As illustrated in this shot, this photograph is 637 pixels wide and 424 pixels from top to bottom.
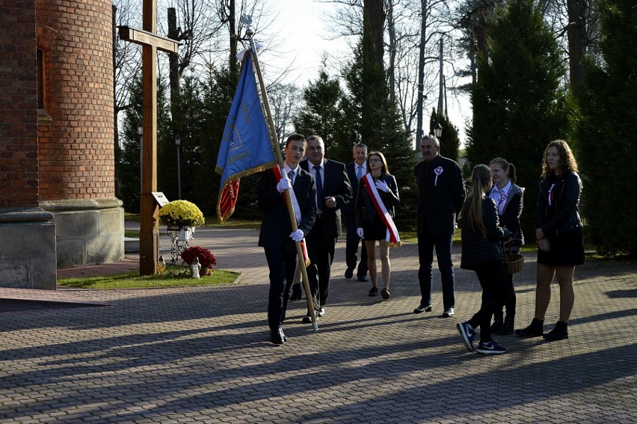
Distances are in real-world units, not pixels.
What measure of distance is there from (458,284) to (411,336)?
4352mm

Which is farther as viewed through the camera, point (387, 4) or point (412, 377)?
point (387, 4)

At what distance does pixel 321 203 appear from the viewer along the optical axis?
9445 millimetres

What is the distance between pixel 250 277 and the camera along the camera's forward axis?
13.3m

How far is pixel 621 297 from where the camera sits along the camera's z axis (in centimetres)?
1118

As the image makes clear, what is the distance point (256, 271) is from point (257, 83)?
6.17 m

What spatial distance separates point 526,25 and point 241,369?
17252mm

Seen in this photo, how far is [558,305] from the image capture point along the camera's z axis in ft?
33.9

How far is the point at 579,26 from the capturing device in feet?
80.6

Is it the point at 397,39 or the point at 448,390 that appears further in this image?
the point at 397,39

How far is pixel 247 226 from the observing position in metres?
30.2

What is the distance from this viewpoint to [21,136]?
11.2 metres

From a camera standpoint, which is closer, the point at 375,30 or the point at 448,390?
the point at 448,390

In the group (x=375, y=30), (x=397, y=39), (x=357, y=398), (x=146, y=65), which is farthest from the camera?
(x=397, y=39)

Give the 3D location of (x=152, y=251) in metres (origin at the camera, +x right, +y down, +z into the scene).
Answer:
(-2.67, 0.64, 12.99)

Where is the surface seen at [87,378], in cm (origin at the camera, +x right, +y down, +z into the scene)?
(-183, 132, 642)

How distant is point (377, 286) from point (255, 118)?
166 inches

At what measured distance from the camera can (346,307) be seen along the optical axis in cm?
1009

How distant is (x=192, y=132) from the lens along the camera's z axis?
38969 mm

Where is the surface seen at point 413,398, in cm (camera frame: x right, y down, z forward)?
(70, 136, 592)

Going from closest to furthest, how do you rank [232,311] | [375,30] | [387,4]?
[232,311] < [375,30] < [387,4]

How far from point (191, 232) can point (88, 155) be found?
2.80 metres

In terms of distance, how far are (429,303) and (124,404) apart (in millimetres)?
4895
